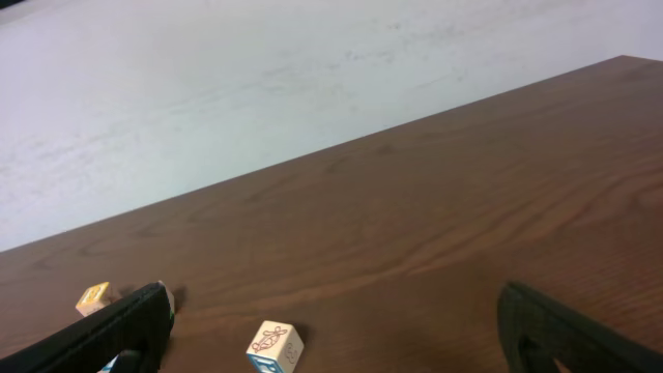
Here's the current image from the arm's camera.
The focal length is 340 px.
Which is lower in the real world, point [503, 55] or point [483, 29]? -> It's point [503, 55].
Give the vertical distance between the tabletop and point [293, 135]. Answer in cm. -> It's 3 centimetres up.
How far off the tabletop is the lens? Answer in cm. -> The camera is at 24 centimetres.
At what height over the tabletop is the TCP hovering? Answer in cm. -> The drop is 17 centimetres.
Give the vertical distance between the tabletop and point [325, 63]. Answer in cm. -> Its height is 14 centimetres.
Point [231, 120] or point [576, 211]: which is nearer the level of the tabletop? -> It's point [576, 211].
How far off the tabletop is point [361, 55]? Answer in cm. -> Its height is 13 centimetres.
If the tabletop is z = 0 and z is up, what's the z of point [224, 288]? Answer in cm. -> Its height is 0 centimetres.
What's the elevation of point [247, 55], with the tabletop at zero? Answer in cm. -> It's 19 centimetres up.
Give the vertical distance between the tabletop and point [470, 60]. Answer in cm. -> Its height is 7 centimetres.
